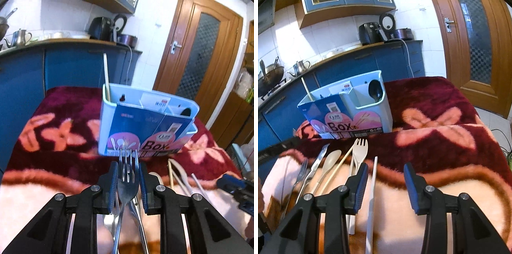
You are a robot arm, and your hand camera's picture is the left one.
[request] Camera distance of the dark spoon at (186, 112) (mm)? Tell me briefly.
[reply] The dark spoon at (186, 112) sits about 237 mm away.
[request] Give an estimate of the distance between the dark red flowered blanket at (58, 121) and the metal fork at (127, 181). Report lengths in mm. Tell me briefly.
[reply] 230 mm
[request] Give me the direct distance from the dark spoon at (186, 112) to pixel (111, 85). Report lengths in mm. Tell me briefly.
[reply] Close to 164 mm.
